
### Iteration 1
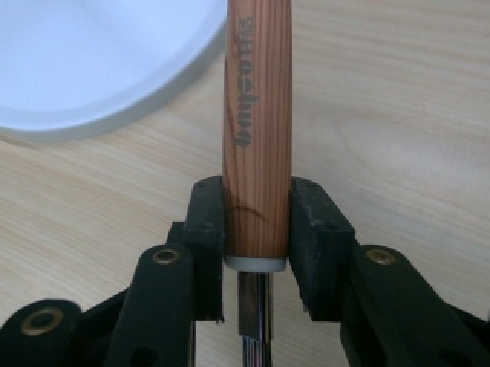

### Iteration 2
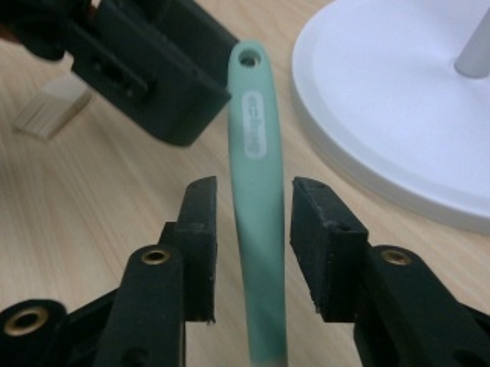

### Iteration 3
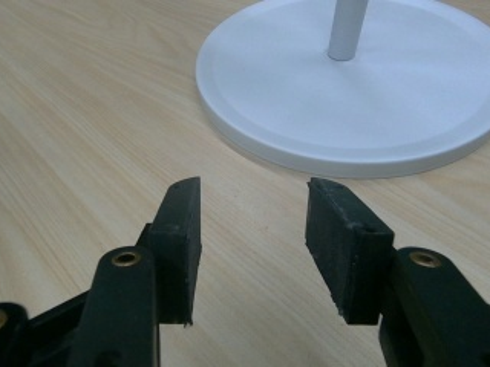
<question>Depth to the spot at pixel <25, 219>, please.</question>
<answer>18.1cm</answer>
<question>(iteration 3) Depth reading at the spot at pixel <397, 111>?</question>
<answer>20.0cm</answer>
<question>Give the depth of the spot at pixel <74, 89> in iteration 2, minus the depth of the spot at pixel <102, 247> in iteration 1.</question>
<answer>5.1cm</answer>
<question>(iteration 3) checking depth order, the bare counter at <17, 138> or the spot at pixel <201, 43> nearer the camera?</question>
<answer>the bare counter at <17, 138></answer>
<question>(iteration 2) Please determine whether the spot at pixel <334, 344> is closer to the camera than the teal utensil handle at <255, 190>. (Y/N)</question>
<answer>N</answer>
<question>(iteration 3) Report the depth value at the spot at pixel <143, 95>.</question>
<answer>24.4cm</answer>
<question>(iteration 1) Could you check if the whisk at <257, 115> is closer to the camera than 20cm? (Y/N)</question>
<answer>Y</answer>
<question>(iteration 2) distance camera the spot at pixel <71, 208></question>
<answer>16.6cm</answer>
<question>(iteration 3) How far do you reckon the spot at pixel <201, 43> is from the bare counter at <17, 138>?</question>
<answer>16.2cm</answer>
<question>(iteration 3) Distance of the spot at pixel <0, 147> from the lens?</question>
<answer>21.9cm</answer>
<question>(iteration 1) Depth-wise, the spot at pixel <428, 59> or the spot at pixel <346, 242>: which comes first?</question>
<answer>the spot at pixel <346, 242></answer>
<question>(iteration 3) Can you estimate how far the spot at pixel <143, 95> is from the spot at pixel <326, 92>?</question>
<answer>13.1cm</answer>
